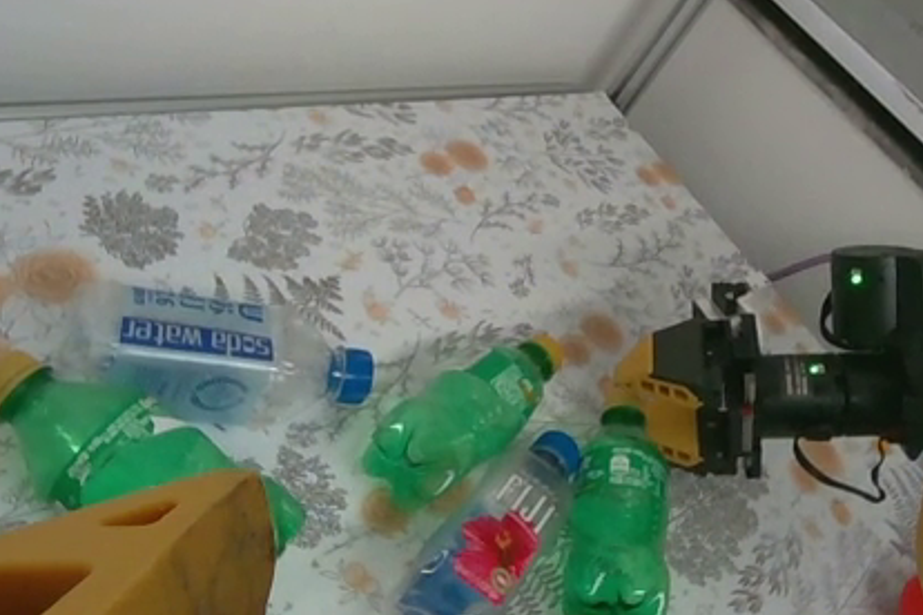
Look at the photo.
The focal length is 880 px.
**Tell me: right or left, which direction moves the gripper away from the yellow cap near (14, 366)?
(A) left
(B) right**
(B) right

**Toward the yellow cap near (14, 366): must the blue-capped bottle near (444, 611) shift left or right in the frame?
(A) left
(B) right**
(A) left

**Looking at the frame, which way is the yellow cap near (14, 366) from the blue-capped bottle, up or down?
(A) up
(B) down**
(A) up

